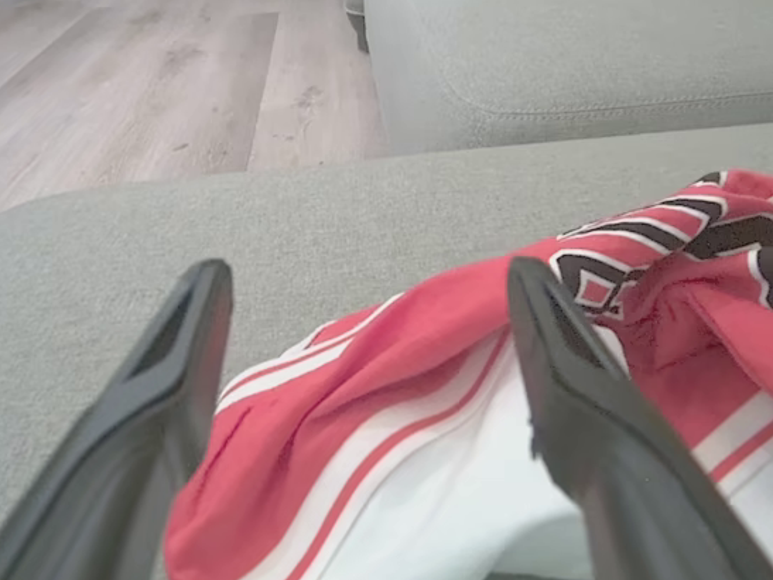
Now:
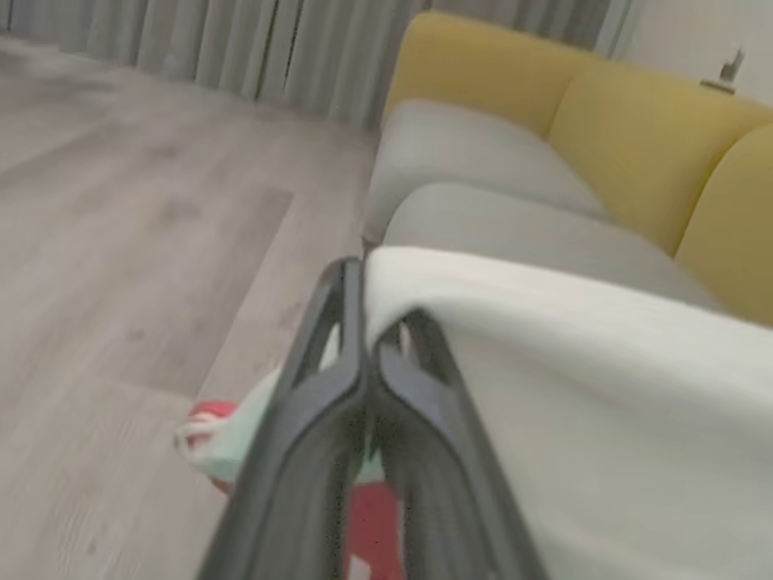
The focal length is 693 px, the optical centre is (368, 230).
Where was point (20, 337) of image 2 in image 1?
[87, 174]
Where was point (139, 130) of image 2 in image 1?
[118, 8]
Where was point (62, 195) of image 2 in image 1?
[74, 75]
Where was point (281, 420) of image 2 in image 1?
on the gripper
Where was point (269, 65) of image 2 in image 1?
out of view
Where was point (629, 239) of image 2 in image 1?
out of view
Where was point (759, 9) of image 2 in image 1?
out of view
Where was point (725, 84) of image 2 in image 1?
out of view
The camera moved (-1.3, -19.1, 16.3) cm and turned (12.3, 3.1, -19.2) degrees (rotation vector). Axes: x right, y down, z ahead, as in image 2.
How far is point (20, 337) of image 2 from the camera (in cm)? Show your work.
In image 1: (87, 174)
Lens distortion: small
Without the rotation = (87, 174) rotated by (-12.3, -3.1, 19.2) degrees = (56, 224)
Parallax in y = 224 - 337 = -113 px
Pixels from centre = 224 - 230 = -6 px
Depth = (focal length * move down - pixels from centre * move ahead) / parallax = (693 * (-19.1) - (-6) * 16.3) / (-113) = (-13236.3 - (-97.8)) / (-113) = -13138.5 / (-113) = 116.3 cm
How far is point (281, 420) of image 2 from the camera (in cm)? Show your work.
In image 1: it moves with the camera, so can't triangulate
Estimated depth ≈ 7.6 cm
